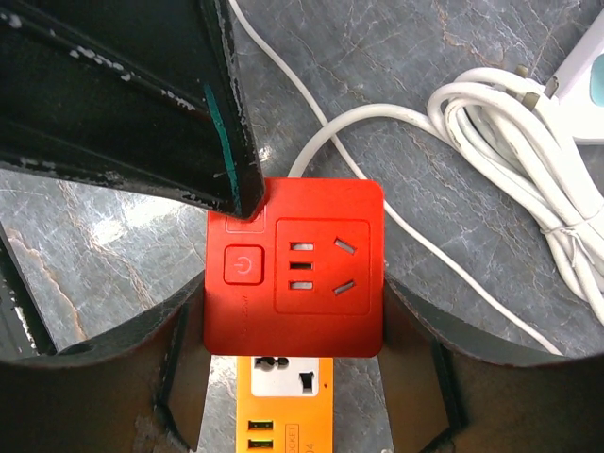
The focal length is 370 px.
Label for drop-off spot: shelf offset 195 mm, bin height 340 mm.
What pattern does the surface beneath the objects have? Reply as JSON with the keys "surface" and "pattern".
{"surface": "gray", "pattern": "marble-like veins"}
How much is the distance from point (406,216) to point (182,350)? Give it in millimeters. Reply in plain English.
Around 158 millimeters, point to point.
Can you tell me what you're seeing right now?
I see a red block with socket slots and a power button right by my dark gripper, an orange power strip below it, and white cables lying on a gray, veined surface.
What's the as-the-crow-flies distance from the red cube seen at (294,269) to the orange strip seen at (284,402)? Give it in millimeters. Reply in plain English.
Somewhere around 85 millimeters.
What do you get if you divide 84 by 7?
12
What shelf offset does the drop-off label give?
195 mm
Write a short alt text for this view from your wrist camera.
A gripper over a red power socket block, with an orange power strip and white cables on a gray marbled surface.
Checking: how far is the orange strip seen at (284,402) from my camera right now? Give it in millimeters. Reply in plain English.
Depth: 171 millimeters.
